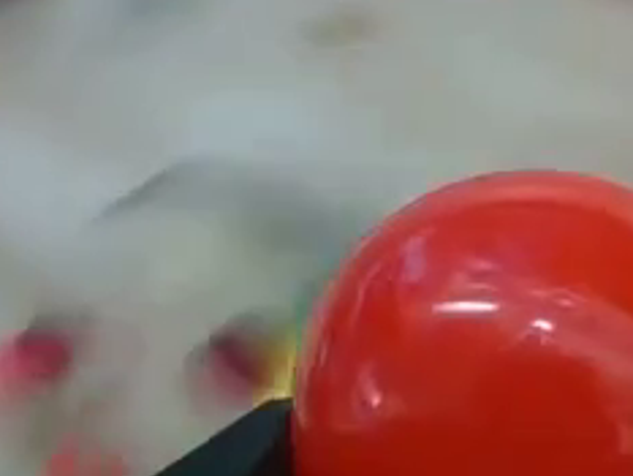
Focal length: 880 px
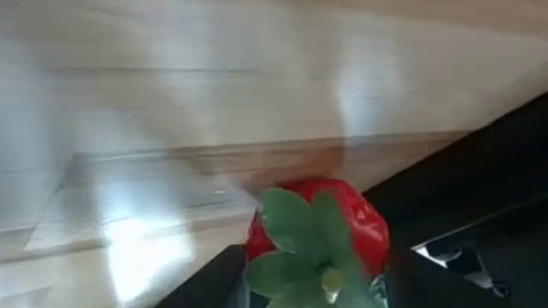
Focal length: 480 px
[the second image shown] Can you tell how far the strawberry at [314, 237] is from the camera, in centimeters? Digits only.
10.0

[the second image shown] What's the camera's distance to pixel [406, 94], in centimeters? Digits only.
8.0

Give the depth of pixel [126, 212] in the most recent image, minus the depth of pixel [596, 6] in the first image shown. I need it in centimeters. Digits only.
-16.8

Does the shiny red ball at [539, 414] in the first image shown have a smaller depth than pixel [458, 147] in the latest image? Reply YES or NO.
YES.

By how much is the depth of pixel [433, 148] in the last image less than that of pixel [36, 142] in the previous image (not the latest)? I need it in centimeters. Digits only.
25.0

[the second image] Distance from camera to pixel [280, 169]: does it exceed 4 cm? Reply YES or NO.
YES.

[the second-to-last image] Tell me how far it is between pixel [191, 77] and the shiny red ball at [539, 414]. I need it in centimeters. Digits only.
27.5

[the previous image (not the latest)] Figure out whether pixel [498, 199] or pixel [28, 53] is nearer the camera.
pixel [498, 199]

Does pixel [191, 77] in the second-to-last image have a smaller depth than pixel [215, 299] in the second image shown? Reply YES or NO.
NO.

